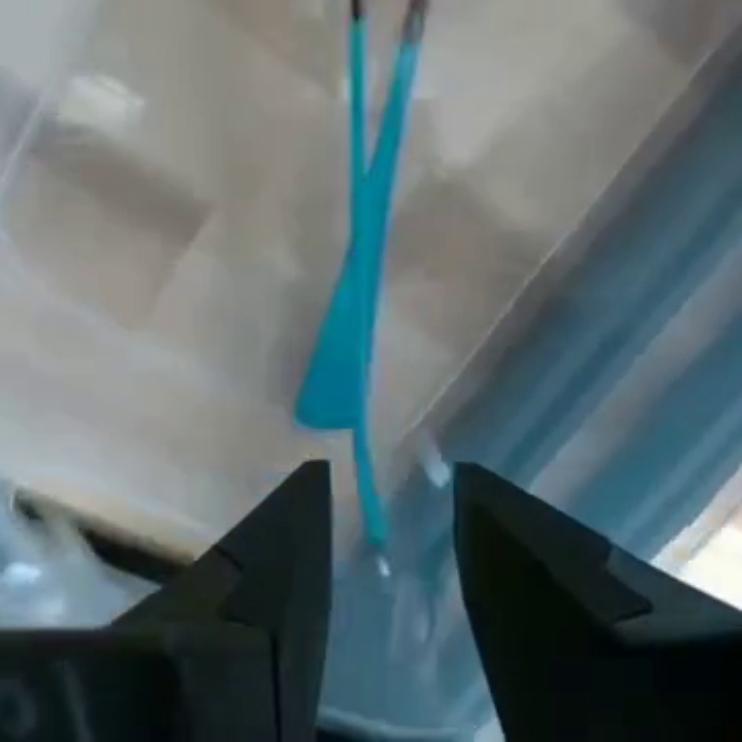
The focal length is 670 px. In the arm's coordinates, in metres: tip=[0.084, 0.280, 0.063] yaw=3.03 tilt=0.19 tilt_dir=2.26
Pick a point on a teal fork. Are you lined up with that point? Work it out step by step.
Teal fork: pixel (353, 310)
Where the gripper would land: (340, 316)
Offset right in the picture: about 0.003 m
Offset up in the picture: about 0.001 m
Picture right, in the arm's axes = (cos(yaw), sin(yaw)) = (cos(3.03), sin(3.03)) = (-0.994, 0.111)
Picture up, in the arm's axes = (-sin(yaw), cos(yaw)) = (-0.111, -0.994)
Move = offset right * picture right + offset up * picture up = 0.003 * (-0.994, 0.111) + 0.001 * (-0.111, -0.994) = (-0.003, -0.001) m
Target = tip + move = (0.084, 0.280) + (-0.003, -0.001) = (0.081, 0.279) m
Length of the move = sqrt((-0.003)^2 + (-0.001)^2) = 0.003 m
Lined up (within 0.02 m)? 0.003 < 0.02, so yes
